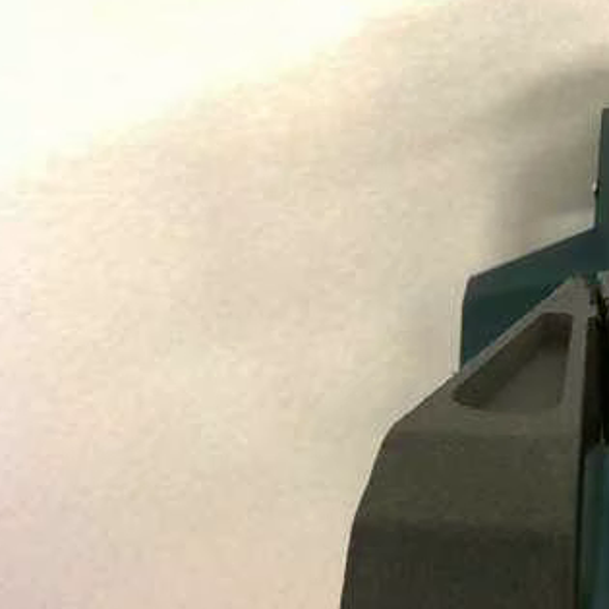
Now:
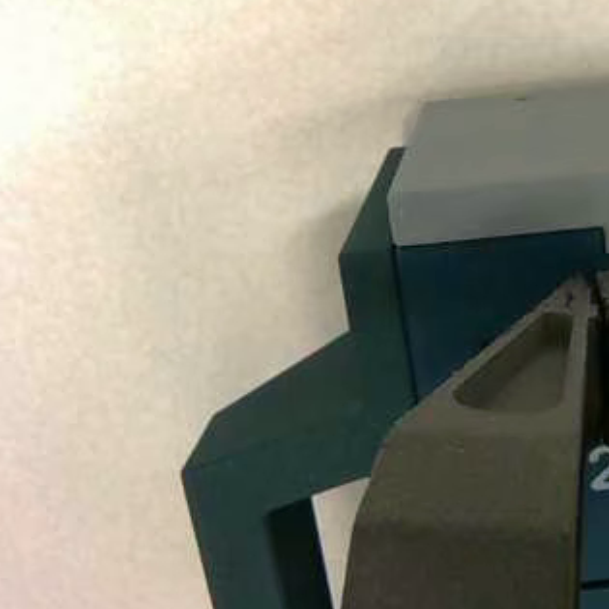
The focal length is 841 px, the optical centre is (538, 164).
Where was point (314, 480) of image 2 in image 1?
hidden
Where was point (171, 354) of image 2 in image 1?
[372, 262]
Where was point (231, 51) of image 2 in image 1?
[482, 13]
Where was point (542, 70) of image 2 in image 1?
out of view
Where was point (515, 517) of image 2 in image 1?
on the gripper
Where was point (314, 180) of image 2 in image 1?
[525, 130]
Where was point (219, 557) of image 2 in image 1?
hidden
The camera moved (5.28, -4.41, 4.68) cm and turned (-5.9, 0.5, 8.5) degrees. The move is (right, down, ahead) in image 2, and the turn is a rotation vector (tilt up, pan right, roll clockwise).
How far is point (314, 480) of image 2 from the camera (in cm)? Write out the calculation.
In image 1: hidden, so can't triangulate
Estimated depth ~ 16.3 cm
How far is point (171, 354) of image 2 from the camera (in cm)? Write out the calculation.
In image 1: (372, 262)
Lens distortion: small
Corrected for the turn = (372, 262) rotated by (5.9, -0.5, -8.5) degrees = (376, 199)
Disparity in x = 376 - 171 = 205 px
Pixels from centre = 376 - 538 = -162 px
Depth = (focal length * move right - pixels from centre * move ahead) / disparity = (841 * 5.28 - (-162) * 4.68) / 205 = (4440.48 - (-758.16)) / 205 = 5198.64 / 205 = 25.4 cm
